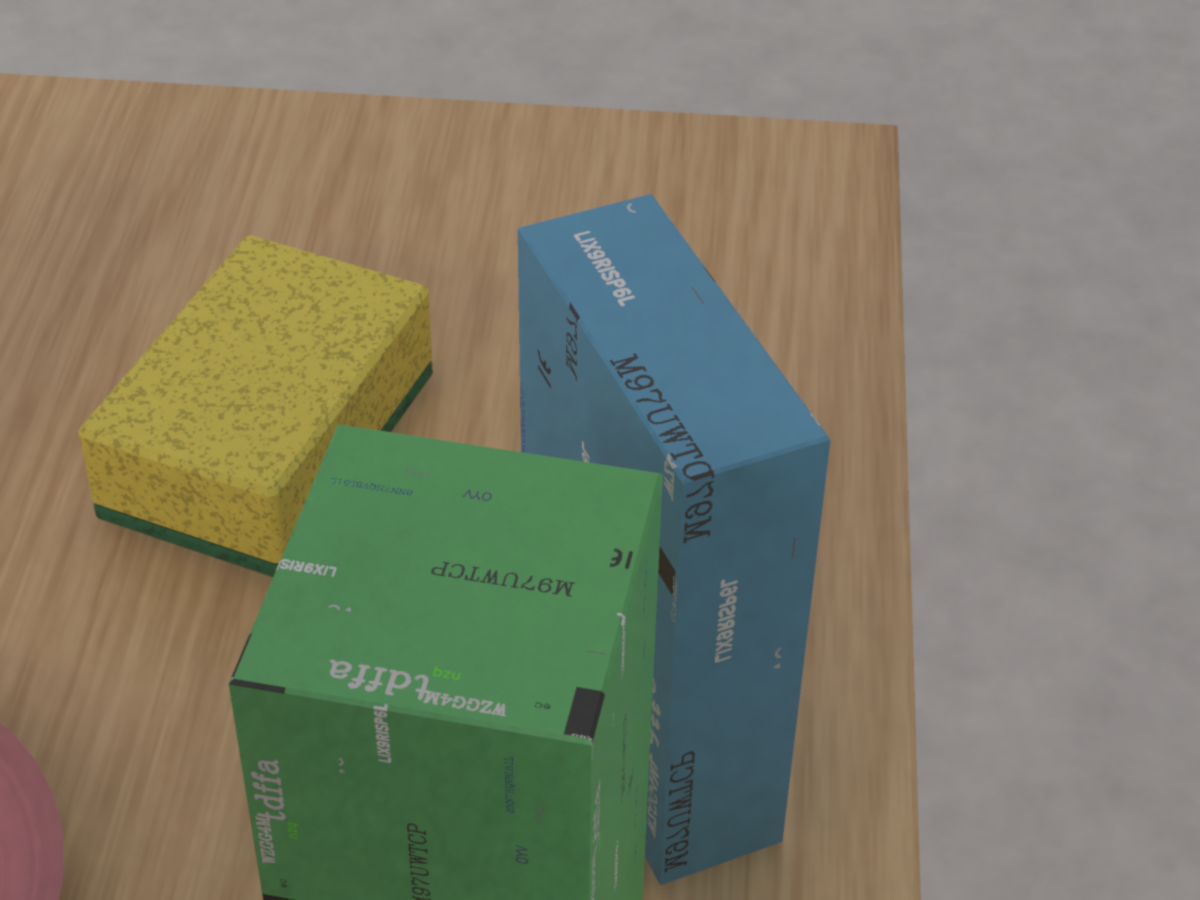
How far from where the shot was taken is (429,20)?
7.531ft

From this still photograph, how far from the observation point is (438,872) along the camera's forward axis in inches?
17.40

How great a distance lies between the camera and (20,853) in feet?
1.938

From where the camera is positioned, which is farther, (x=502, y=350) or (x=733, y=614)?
(x=502, y=350)

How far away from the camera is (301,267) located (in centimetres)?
72.9

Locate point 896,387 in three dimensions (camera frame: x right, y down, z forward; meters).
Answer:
(0.101, -0.021, 0.749)

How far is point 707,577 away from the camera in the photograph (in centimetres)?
52.0

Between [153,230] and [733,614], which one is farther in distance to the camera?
[153,230]

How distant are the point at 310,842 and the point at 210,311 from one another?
0.304 metres

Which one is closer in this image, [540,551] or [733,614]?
[540,551]

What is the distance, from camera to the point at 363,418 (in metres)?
0.702

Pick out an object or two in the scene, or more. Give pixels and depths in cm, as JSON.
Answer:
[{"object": "box", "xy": [729, 505], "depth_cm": 50.6}]

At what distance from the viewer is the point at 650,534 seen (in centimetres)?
44.9

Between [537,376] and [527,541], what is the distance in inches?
5.68

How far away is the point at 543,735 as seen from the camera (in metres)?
0.405

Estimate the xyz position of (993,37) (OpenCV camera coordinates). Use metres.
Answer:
(0.407, -0.427, 2.287)

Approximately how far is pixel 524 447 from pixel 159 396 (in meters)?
0.138

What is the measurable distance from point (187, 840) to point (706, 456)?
0.680 feet
